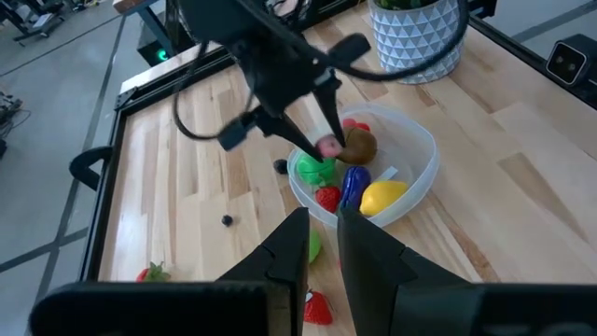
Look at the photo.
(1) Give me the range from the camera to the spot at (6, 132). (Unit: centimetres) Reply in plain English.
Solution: The distance between the lens and the spot at (6, 132) is 312.3 cm.
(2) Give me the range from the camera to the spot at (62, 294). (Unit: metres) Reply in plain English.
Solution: In this image, the depth of the spot at (62, 294) is roughly 0.035 m.
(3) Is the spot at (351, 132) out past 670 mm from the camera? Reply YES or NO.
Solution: NO
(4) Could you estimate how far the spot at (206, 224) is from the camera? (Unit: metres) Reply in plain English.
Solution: The estimated depth of the spot at (206, 224) from the camera is 0.455 m.
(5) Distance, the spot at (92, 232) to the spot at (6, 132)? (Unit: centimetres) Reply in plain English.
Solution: The actual distance between the spot at (92, 232) and the spot at (6, 132) is close to 381.1 cm.
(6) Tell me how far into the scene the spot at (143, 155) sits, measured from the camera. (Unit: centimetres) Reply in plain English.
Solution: In this image, the depth of the spot at (143, 155) is roughly 61.3 cm.
